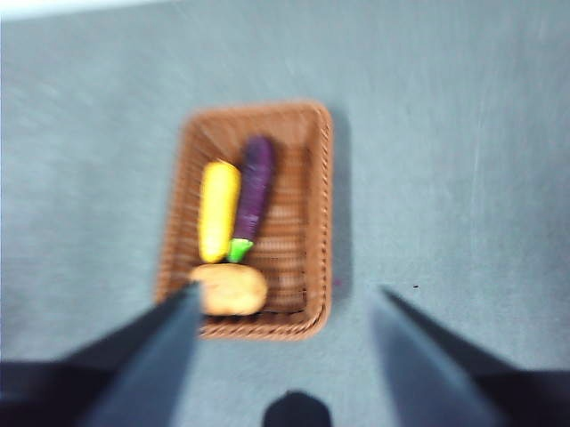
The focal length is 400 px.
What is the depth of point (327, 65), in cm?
61.0
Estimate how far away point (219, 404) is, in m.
0.055
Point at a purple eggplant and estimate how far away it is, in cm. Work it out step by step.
Pixel: (258, 166)
Edges: (241, 260), (263, 136)
Size in pixels = sqrt((263 - 241)^2 + (260 - 136)^2) = 126 px
Physical size: about 15.8 cm
Distance from the camera = focal length * physical size / size in pixels = 400 * 15.8 / 126 = 50.2 cm
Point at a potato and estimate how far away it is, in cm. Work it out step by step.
Pixel: (234, 288)
Edges: (228, 264), (228, 314)
Size in pixels = 314 - 264 = 50 px
Physical size: about 5.4 cm
Distance from the camera = focal length * physical size / size in pixels = 400 * 5.4 / 50 = 43.2 cm
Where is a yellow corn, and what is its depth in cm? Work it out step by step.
Pixel: (220, 178)
Edges: (209, 262), (224, 162)
Size in pixels = sqrt((224 - 209)^2 + (262 - 162)^2) = 101 px
Physical size: about 12.5 cm
Distance from the camera = focal length * physical size / size in pixels = 400 * 12.5 / 101 = 49.5 cm
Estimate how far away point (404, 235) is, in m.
0.484
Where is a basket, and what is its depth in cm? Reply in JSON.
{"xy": [289, 253], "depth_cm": 49.3}
